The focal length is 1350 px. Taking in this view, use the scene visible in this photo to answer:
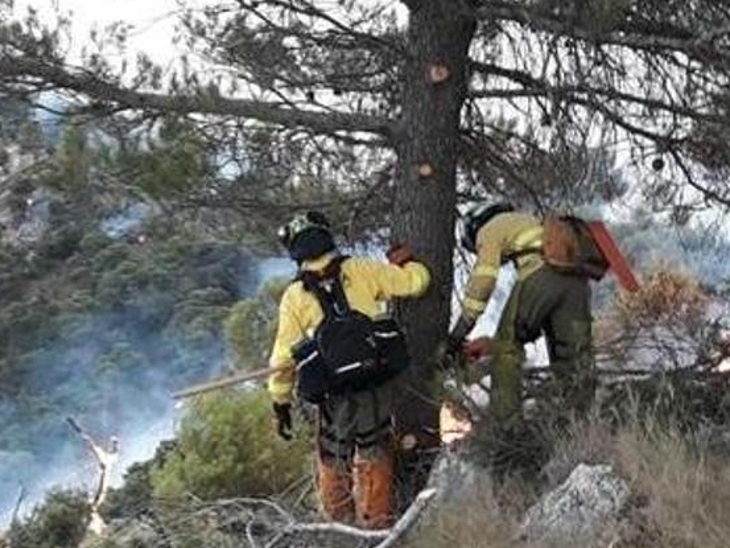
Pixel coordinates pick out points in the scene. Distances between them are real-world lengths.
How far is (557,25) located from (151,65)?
2.46m

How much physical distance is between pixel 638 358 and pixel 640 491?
2.13 meters

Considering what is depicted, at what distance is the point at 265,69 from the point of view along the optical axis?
7759mm

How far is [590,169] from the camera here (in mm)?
7523

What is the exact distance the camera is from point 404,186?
721 centimetres

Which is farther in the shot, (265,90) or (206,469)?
(206,469)

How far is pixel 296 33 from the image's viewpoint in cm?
776

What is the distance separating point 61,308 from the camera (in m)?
59.4

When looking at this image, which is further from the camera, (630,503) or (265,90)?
(265,90)

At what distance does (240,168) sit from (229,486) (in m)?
10.7

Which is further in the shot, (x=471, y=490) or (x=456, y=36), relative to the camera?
(x=456, y=36)

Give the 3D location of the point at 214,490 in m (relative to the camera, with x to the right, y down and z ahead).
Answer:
(-1.94, 2.79, 17.40)

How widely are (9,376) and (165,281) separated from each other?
738 cm

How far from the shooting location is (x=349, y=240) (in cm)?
845

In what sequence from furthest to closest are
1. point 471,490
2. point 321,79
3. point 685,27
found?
point 321,79 > point 685,27 > point 471,490

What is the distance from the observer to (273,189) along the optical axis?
823 cm

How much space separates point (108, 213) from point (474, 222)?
2.24m

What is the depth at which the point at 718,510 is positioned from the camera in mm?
4205

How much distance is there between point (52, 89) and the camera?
722 centimetres

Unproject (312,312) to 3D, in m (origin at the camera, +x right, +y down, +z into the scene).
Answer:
(-0.25, 0.18, 6.48)

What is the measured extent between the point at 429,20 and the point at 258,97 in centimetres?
104

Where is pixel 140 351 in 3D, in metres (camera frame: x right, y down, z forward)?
(-9.09, 3.15, 54.72)

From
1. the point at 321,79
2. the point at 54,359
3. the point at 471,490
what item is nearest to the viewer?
the point at 471,490
